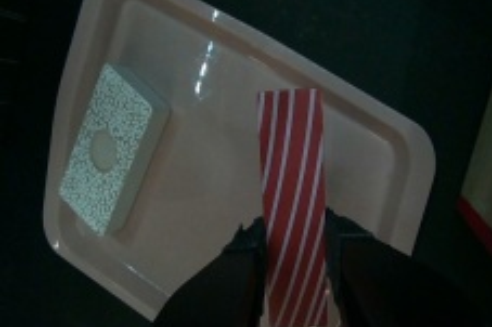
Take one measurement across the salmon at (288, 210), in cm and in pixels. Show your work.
Physical size: about 2.3 cm
Edges: (262, 211), (323, 209)
Size in pixels = sqrt((323 - 262)^2 + (211 - 209)^2) = 61 px
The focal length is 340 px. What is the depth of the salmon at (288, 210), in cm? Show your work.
Depth = focal length * physical size / size in pixels = 340 * 2.3 / 61 = 12.8 cm
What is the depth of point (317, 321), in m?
0.139
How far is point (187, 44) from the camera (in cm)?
20.4
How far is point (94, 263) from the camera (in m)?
0.225
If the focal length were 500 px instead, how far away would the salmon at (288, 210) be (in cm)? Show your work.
Depth = focal length * physical size / size in pixels = 500 * 2.3 / 61 = 18.9 cm
